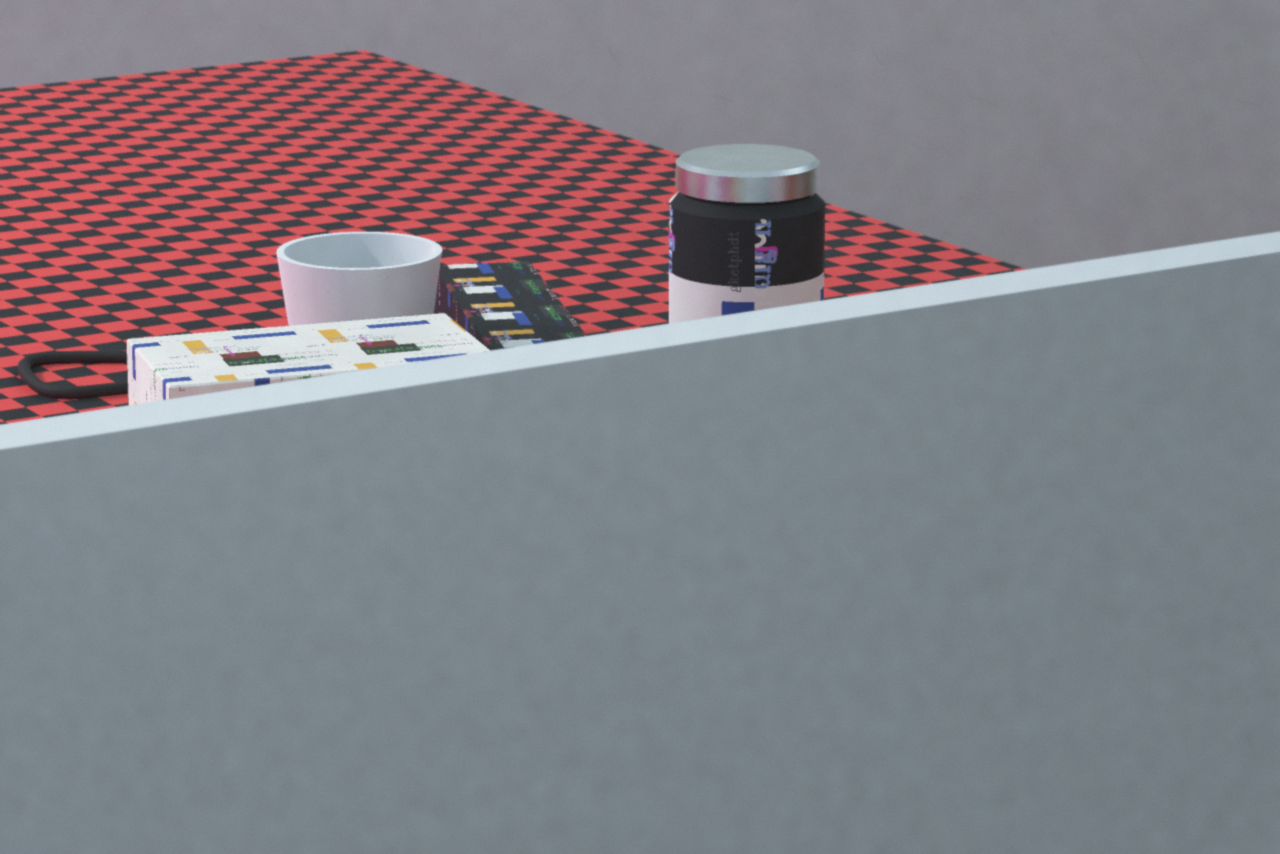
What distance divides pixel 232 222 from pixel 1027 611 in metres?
1.09

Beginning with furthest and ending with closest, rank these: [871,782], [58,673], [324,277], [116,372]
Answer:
[116,372], [324,277], [871,782], [58,673]

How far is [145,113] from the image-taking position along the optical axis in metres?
2.44

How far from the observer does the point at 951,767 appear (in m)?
1.12

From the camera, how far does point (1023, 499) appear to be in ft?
3.66

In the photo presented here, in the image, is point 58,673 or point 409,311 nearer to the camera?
point 58,673

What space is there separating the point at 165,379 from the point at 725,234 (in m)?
0.27

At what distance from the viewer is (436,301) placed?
1.90m

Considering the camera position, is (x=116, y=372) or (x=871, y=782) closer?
(x=871, y=782)

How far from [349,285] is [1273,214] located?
2.64 meters

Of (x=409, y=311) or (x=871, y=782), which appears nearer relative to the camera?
(x=871, y=782)

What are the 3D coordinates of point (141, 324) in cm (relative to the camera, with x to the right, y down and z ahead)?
(-24.3, -5.0, 193.9)

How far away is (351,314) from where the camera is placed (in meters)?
1.72

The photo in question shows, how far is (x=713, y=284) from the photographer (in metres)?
1.71

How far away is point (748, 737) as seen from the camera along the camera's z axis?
3.554ft

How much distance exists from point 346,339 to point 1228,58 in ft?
8.81

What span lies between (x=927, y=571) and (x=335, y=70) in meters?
1.53

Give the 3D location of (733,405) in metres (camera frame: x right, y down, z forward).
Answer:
(0.025, -0.006, 1.055)

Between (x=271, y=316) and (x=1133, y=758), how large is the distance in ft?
2.86

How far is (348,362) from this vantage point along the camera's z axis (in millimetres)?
1592

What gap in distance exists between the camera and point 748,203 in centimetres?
170.4

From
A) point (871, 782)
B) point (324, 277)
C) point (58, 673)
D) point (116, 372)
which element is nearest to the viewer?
point (58, 673)

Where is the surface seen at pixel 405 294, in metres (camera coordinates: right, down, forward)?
(-0.102, -0.058, 1.728)
